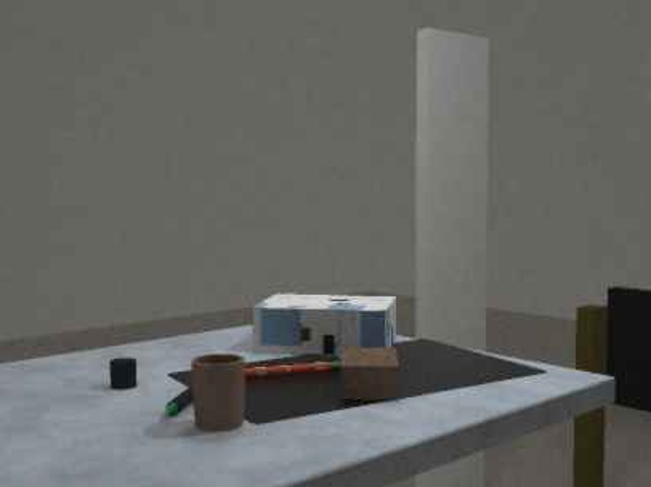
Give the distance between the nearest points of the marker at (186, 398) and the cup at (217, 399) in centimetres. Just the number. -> 2.6
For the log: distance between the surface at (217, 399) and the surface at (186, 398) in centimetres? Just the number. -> 8.4
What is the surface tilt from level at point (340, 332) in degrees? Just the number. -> 90
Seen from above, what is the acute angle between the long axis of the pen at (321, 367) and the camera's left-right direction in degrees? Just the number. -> 18
